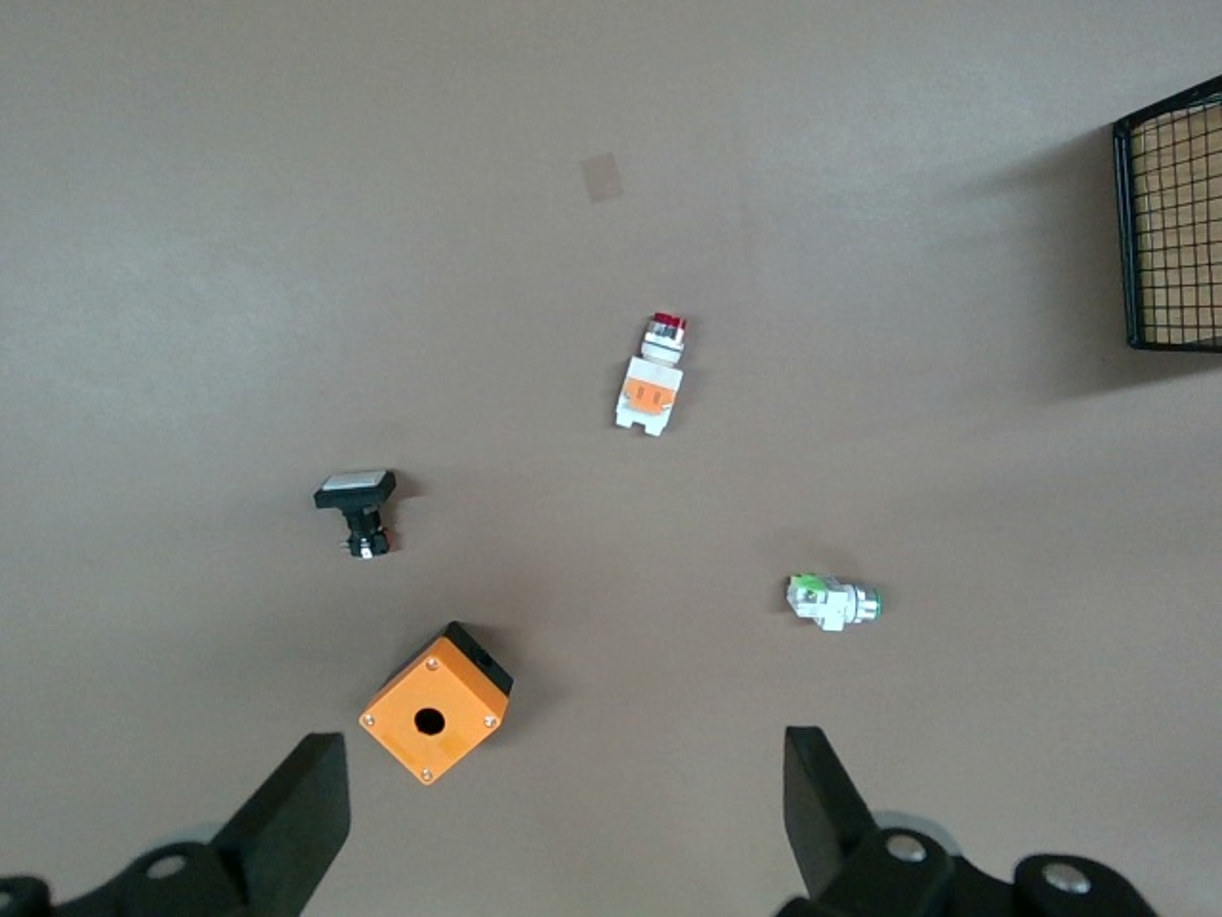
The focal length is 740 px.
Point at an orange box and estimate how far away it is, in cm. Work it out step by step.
Location: (443, 702)
Endpoints: (391, 753), (490, 658)
Size in the image = sqrt((490 - 391)**2 + (753 - 658)**2) = 137 px
True size ~ 9.5 cm
Distance = focal length * true size / size in the image = 740 * 9.5 / 137 = 51.3 cm
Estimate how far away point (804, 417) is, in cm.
53.7
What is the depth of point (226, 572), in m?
0.57
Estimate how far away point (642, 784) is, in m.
0.60
